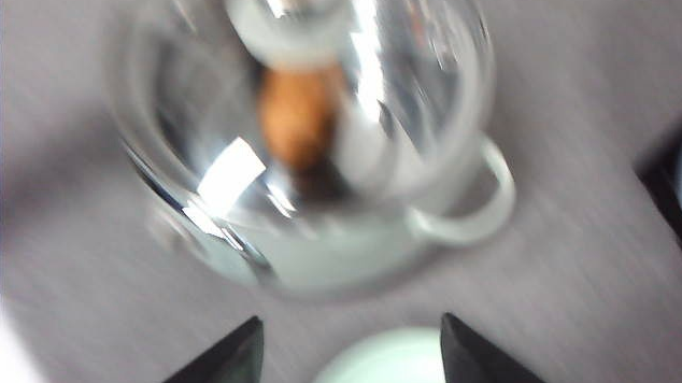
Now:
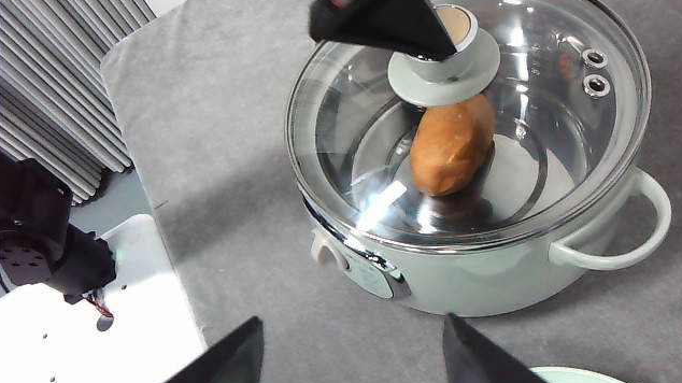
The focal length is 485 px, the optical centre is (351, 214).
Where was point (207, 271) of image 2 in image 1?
[14, 261]
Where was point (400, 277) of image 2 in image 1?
[266, 263]
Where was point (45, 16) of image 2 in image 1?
out of view
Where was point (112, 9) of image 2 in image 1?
out of view
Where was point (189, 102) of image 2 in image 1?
out of view
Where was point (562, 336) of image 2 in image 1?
[415, 302]
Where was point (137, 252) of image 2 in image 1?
out of view
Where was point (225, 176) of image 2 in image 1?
[31, 142]
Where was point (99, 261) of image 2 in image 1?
out of view
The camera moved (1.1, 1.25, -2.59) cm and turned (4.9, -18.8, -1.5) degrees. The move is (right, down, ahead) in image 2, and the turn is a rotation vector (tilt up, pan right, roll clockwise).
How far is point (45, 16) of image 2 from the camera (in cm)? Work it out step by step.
Same point in image 1: out of view, so can't triangulate
Estimated depth ~ 123.3 cm
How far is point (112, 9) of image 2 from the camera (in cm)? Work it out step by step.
Same point in image 1: out of view, so can't triangulate
Estimated depth ~ 131.6 cm
